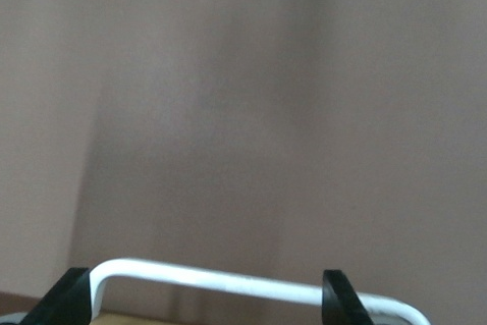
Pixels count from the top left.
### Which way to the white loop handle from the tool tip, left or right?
Right.

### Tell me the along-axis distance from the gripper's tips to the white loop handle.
Around 8cm.

